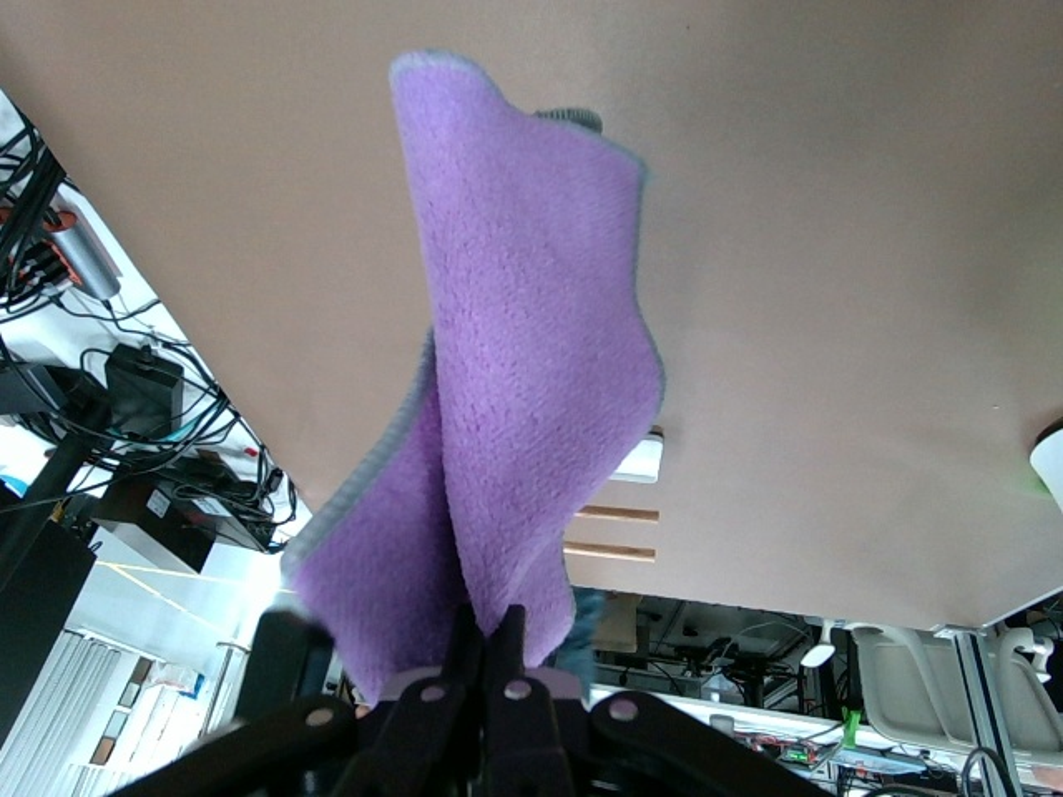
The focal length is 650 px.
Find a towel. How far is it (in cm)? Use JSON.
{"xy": [537, 389], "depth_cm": 16.3}
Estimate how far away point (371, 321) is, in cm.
65.3
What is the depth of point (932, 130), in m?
0.416
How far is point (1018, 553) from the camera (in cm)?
82.3
